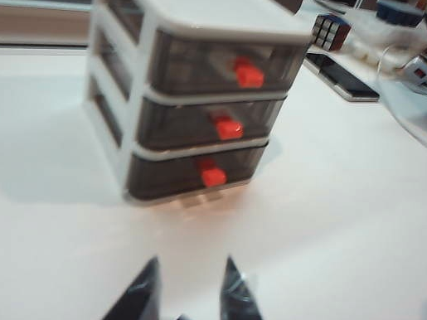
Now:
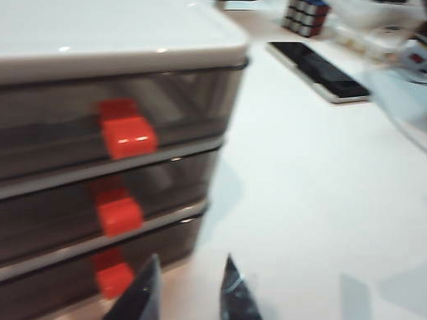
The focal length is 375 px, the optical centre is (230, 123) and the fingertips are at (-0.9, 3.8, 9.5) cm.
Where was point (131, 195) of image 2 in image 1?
[235, 120]
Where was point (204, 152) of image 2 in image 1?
[275, 101]
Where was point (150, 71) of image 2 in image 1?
[258, 43]
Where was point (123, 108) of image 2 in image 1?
[246, 61]
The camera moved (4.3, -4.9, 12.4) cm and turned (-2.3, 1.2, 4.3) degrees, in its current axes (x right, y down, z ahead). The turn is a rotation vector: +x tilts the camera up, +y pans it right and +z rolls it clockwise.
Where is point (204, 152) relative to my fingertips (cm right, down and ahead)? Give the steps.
Match in image 1: (275, 101)
Lens distortion: small
Corrected for the turn = (275, 101) rotated by (2.3, -1.2, -4.3) degrees = (265, 83)
Shift in y = 83 − 152 = -69 px
Pixels from centre = 83 − 123 = -40 px
Depth = (focal length × move down − pixels from centre × move ahead) ÷ shift = (375 × (-4.9) − (-40) × 12.4) ÷ (-69) = (-1837.5 − (-496)) ÷ (-69) = -1341.5 ÷ (-69) = 19.4 cm
Right of the camera = (x − centre x) × depth ÷ focal length = (204 − 230) × 19.4 ÷ 375 = -1.3 cm
Down from the camera = (y − centre y) × depth ÷ focal length = (152 − 123) × 19.4 ÷ 375 = 1.5 cm
From the fingertips = (right, down, depth) − fingertips = (-1.3, 1.5, 19.4) − (-0.9, 3.8, 9.5) = (-0.4, -2.3, 9.9) cm
Between the fingers? no
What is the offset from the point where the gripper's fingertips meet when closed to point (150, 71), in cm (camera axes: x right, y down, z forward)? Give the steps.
Match in image 1: (258, 43)
Lens distortion: small
Corrected for the turn = (258, 43) rotated by (2.3, -1.2, -4.3) degrees = (244, 26)
Shift in x = 244 − 150 = 94 px
Pixels from centre = 244 − 230 = 14 px
Depth = (focal length × move right − pixels from centre × move ahead) ÷ shift = (375 × 4.3 − 14 × 12.4) ÷ 94 = (1612.5 − 173.6) ÷ 94 = 1438.9 ÷ 94 = 15.3 cm
Right of the camera = (x − centre x) × depth ÷ focal length = (150 − 230) × 15.3 ÷ 375 = -3.3 cm
Down from the camera = (y − centre y) × depth ÷ focal length = (71 − 123) × 15.3 ÷ 375 = -2.1 cm
From the fingertips = (right, down, depth) − fingertips = (-3.3, -2.1, 15.3) − (-0.9, 3.8, 9.5) = (-2.4, -5.9, 5.8) cm
Between the fingers? no
